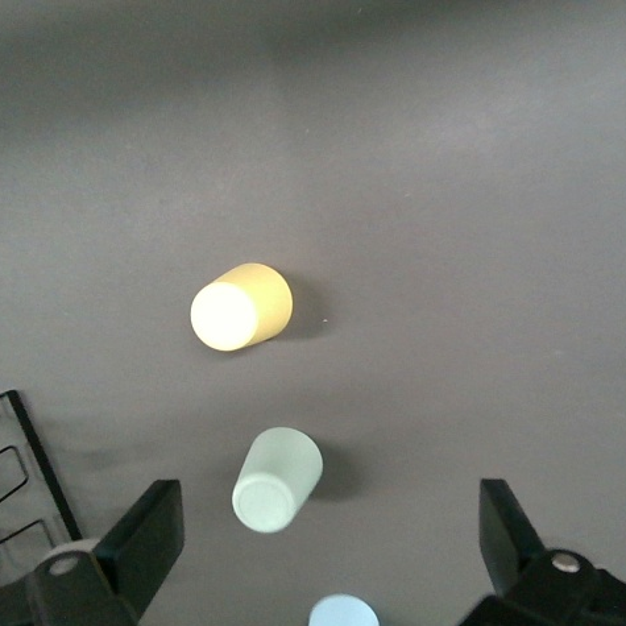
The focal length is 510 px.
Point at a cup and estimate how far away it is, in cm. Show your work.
Location: (281, 468)
Opposite edges: (251, 528), (300, 432)
Size in pixels = sqrt((300 - 251)^2 + (528 - 432)^2) = 108 px
Real size: about 10.4 cm
Distance = focal length * real size / size in pixels = 510 * 10.4 / 108 = 49.1 cm
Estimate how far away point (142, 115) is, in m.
0.471
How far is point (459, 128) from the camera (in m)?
0.449
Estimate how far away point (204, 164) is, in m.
0.474
